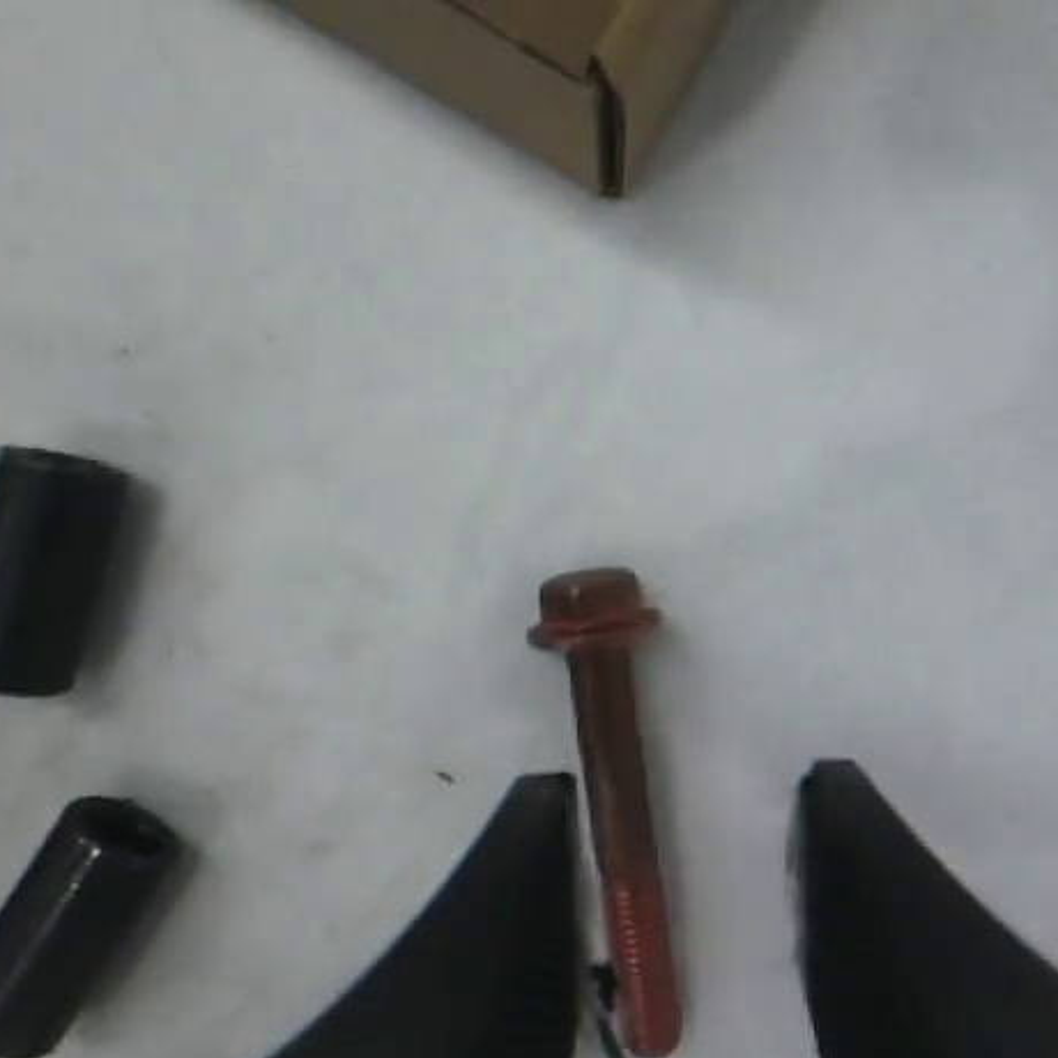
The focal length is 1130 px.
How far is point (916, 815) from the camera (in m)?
0.171
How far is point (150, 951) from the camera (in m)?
0.169
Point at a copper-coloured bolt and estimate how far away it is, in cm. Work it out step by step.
Pixel: (596, 615)
Edges: (591, 569), (614, 968)
Apparent span = sqrt((614 - 591)^2 + (968 - 569)^2) = 400 px
Physical span ≈ 5.9 cm
Distance from the camera = focal length * physical span / apparent span = 1130 * 5.9 / 400 = 16.7 cm
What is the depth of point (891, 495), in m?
0.169
